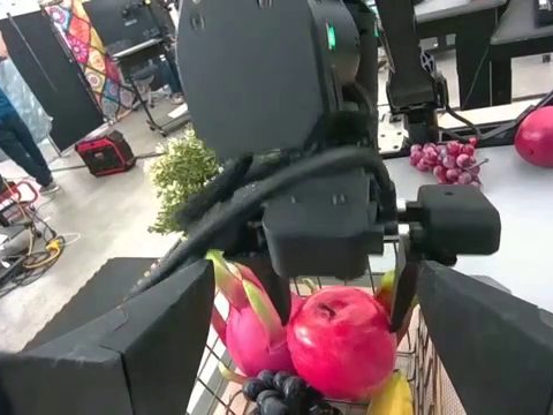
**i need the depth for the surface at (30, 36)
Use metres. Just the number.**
4.22

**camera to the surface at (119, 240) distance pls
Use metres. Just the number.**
2.61

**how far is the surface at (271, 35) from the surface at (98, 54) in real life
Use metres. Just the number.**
5.34

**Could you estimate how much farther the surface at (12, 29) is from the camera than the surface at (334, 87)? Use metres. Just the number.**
3.94

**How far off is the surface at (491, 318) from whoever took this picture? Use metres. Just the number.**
0.07

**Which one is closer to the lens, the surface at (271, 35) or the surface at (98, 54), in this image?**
surface at (271, 35)

